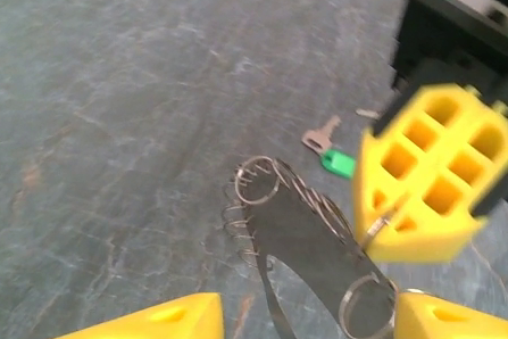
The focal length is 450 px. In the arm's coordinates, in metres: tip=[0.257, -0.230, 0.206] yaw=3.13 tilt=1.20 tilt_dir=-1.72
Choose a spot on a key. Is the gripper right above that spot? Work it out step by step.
Key: pixel (321, 135)
Where the gripper would land: below the image
Gap right in the image ≈ 0.072 m
Gap up in the image ≈ 0.239 m
Image right, in the arm's axes = (cos(yaw), sin(yaw)) = (cos(3.13), sin(3.13)) = (-1.000, 0.012)
Image up, in the arm's axes = (-sin(yaw), cos(yaw)) = (-0.012, -1.000)
Move = gap right × image right + gap up × image up = 0.072 × (-1.000, 0.012) + 0.239 × (-0.012, -1.000) = (-0.075, -0.238) m
Target = tip + move = (0.257, -0.230) + (-0.075, -0.238) = (0.182, -0.468) m
Length of the move = √((-0.075)² + (-0.238)²) = 0.250 m
Lined up (within 0.02 m)? 0.250 ≥ 0.02, so no
